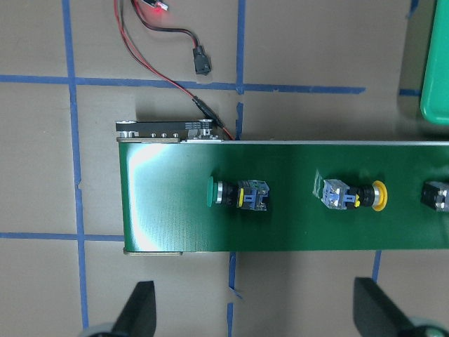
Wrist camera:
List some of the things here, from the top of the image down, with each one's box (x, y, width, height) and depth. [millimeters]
black cable connector: [193, 45, 18, 30], 452 mm
black cable connector: [192, 96, 32, 32], 472 mm
green conveyor belt: [119, 142, 330, 110], 423 mm

